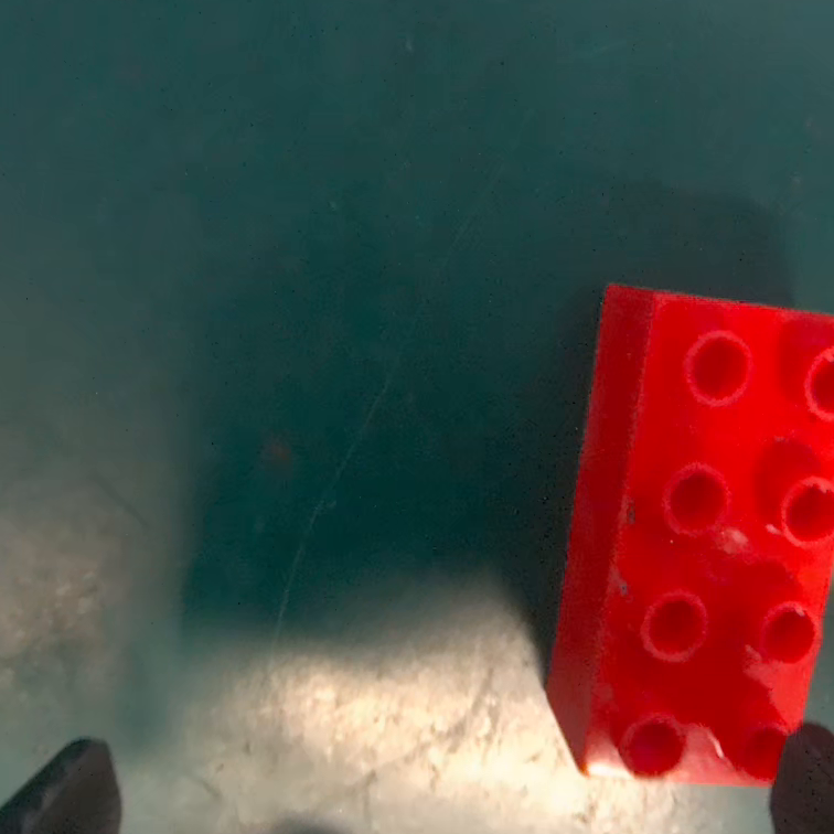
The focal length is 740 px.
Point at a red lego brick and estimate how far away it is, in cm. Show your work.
Position in the image: (726, 389)
Opposite edges: (673, 778), (742, 304)
Apparent span = √((742 - 673)² + (778 - 304)²) = 479 px
True span ≈ 6.0 cm
Depth = focal length · true span / apparent span = 740 · 6.0 / 479 = 9.3 cm
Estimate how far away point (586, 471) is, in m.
0.112
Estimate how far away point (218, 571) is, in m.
0.115
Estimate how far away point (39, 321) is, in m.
0.107
